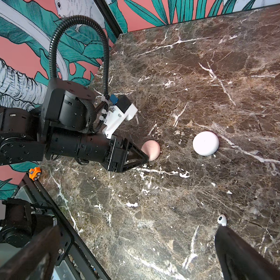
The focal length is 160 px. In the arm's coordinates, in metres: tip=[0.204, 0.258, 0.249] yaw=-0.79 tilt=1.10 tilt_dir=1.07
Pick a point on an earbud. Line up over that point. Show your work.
Earbud: at (222, 219)
Going straight down, the gripper lands at: (202, 243)
Gap right in the picture ≈ 0.040 m
Gap up in the picture ≈ 0.031 m
Picture right, in the arm's axes = (cos(yaw), sin(yaw)) = (cos(-0.79), sin(-0.79)) = (0.704, -0.710)
Picture up, in the arm's axes = (-sin(yaw), cos(yaw)) = (0.710, 0.704)
Move = gap right × picture right + gap up × picture up = 0.040 × (0.704, -0.710) + 0.031 × (0.710, 0.704) = (0.050, -0.007) m
Goal = tip + move = (0.204, 0.258) + (0.050, -0.007) = (0.254, 0.251) m
Distance to move = √(0.050² + (-0.007)²) = 0.050 m
Lined up before the move (within 0.02 m)? 0.050 ≥ 0.02, so no
